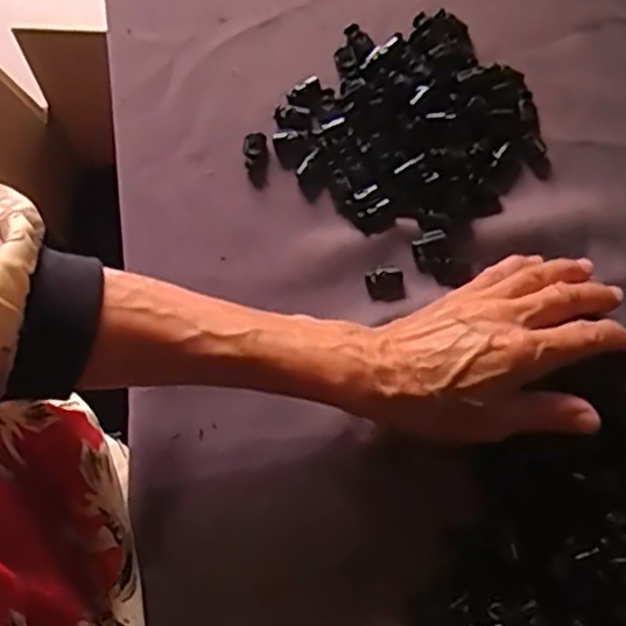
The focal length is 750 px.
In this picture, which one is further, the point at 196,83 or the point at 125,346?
the point at 196,83

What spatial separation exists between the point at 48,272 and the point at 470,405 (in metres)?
0.199

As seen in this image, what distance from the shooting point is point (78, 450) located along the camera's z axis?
1.211 ft

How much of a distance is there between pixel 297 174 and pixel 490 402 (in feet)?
0.566

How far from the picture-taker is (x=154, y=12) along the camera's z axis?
1.504 feet

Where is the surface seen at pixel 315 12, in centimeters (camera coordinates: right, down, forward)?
(0.1, -18.4, 46.3)

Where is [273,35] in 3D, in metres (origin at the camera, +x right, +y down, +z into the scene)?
(-0.024, -0.169, 0.461)

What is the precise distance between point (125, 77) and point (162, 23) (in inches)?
1.64

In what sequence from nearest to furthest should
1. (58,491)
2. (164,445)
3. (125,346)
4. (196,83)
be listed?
(125,346)
(58,491)
(164,445)
(196,83)

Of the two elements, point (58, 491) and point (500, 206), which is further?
point (500, 206)

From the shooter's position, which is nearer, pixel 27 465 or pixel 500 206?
pixel 27 465

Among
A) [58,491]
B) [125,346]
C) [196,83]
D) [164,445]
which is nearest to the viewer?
[125,346]

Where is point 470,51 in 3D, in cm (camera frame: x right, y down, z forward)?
(9.4, -15.6, 45.3)

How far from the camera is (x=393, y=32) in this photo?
0.456 metres

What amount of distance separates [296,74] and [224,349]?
0.196 metres

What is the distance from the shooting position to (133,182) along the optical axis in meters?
0.437

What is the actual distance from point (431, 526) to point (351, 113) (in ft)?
0.766

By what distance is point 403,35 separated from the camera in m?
0.455

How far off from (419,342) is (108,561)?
0.178 m

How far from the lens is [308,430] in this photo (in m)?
0.399

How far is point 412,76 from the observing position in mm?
441

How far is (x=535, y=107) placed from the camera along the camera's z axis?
17.64 inches

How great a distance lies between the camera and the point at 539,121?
1.463 feet
